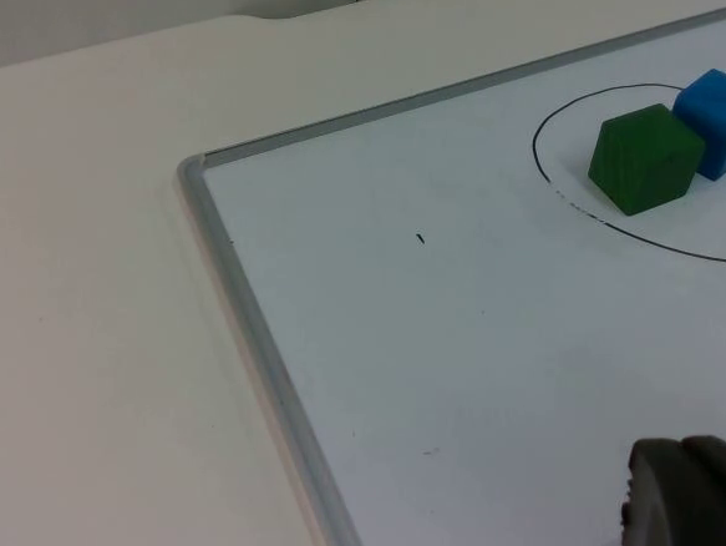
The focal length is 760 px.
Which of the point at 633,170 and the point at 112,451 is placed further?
the point at 633,170

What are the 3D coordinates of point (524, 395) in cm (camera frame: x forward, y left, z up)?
(43.7, -9.3, -7.1)

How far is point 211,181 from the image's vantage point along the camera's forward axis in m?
0.57

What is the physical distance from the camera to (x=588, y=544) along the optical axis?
0.38m

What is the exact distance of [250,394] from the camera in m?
0.44

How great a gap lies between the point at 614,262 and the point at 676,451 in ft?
1.36

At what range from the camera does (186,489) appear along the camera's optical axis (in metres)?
0.41

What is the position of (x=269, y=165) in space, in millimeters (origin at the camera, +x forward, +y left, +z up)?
(584, 71, 82)

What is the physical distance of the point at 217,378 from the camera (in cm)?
45.3

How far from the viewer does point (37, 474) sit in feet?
1.36

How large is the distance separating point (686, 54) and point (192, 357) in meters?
0.50

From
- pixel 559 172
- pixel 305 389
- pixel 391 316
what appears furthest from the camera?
pixel 559 172

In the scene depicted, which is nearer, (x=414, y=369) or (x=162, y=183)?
(x=414, y=369)

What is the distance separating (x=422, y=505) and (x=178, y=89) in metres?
0.42

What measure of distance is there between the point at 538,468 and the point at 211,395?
0.619 ft

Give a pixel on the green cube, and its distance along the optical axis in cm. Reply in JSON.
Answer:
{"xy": [646, 158], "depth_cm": 49.7}

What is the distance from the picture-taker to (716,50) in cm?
67.2

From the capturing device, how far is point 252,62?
2.237 feet
